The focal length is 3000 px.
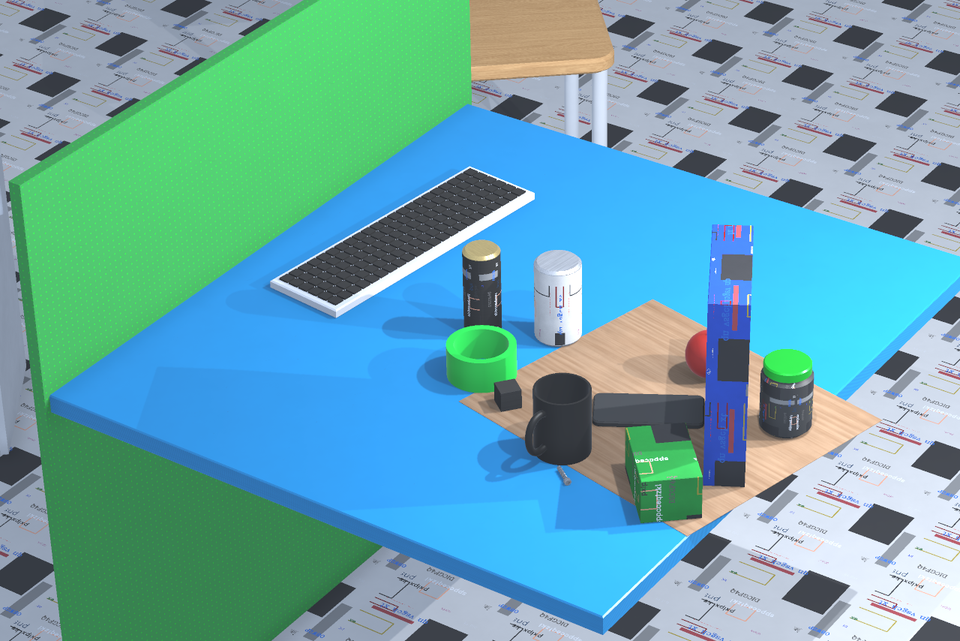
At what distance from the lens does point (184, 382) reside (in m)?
4.108

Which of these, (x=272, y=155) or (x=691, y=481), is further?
(x=272, y=155)

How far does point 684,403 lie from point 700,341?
92 millimetres

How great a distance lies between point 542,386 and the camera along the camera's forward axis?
154.83 inches

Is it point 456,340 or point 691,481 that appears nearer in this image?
point 691,481

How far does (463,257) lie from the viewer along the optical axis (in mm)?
4131

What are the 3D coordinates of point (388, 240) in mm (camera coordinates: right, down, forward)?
(-134, -117, 4387)

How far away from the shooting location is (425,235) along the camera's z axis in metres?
4.398

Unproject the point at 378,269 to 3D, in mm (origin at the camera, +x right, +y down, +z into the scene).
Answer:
(-146, -74, 4322)

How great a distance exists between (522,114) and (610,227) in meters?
1.813

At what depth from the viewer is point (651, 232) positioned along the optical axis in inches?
174.28

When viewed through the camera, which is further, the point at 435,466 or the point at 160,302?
the point at 160,302

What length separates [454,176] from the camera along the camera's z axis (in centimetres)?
454.4

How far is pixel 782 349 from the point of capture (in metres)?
3.960

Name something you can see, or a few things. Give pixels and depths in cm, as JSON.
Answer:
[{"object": "cube", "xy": [508, 395], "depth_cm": 402.0}]

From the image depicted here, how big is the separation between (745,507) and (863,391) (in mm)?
417

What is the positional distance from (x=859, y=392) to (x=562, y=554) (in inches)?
65.96

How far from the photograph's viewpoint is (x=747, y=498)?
3854mm
